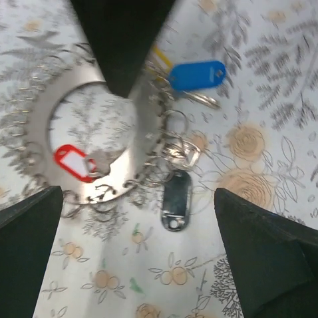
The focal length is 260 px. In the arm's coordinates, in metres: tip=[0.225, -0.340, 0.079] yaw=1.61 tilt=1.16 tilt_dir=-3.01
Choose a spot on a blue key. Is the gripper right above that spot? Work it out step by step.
Blue key: at (197, 74)
Where the gripper would land: (154, 205)
Error right in the picture ≈ 0.039 m
Error up in the picture ≈ 0.105 m
Picture right, in the arm's axes = (cos(yaw), sin(yaw)) = (cos(1.61), sin(1.61)) = (-0.039, 0.999)
Picture up, in the arm's axes = (-sin(yaw), cos(yaw)) = (-0.999, -0.039)
Move = error right × picture right + error up × picture up = 0.039 × (-0.039, 0.999) + 0.105 × (-0.999, -0.039) = (-0.106, 0.035) m
New position = tip + move = (0.225, -0.340) + (-0.106, 0.035) = (0.119, -0.305) m
Length of the move = √((-0.106)² + 0.035²) = 0.112 m
Lined up (within 0.02 m)? 0.112 ≥ 0.02, so no
